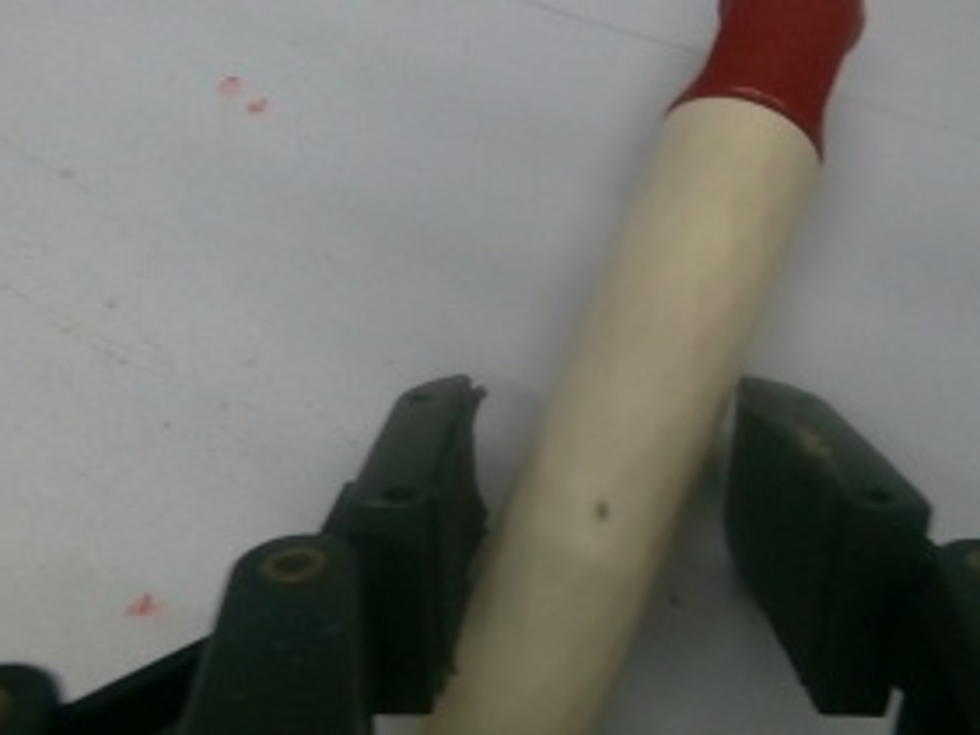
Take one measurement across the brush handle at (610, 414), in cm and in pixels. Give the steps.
Real span ≈ 1.9 cm
Edges: (555, 392), (704, 453)
Span in pixels = √((704 - 555)² + (453 - 392)²) = 161 px
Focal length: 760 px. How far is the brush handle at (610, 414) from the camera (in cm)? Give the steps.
Distance = focal length × real span / span in pixels = 760 × 1.9 / 161 = 9.0 cm
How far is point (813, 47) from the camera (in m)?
0.112
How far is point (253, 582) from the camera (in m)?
0.065
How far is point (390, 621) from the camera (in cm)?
7.1
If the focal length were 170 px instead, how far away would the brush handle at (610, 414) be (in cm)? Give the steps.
Distance = focal length × real span / span in pixels = 170 × 1.9 / 161 = 2.0 cm
